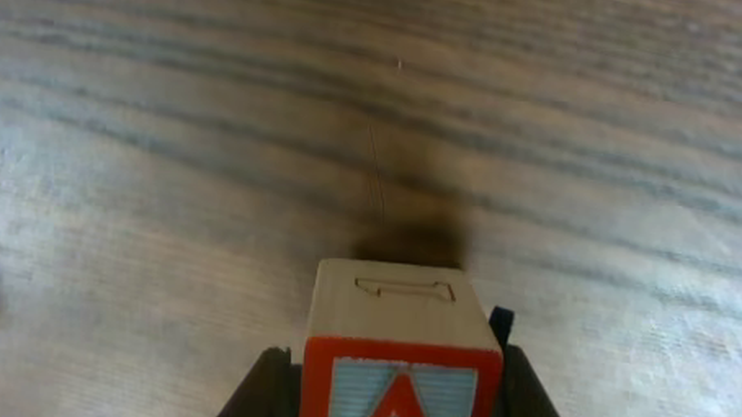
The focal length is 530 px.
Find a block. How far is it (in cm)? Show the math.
Position in the image: (402, 358)
Opposite edges: (304, 368), (498, 384)
Apparent size = √((498 - 304)² + (384 - 368)²) = 195 px
Physical size ≈ 2.8 cm
Distance = focal length · physical size / apparent size = 530 · 2.8 / 195 = 7.6 cm
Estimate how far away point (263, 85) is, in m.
0.099
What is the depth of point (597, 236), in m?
0.101
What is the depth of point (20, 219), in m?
0.122
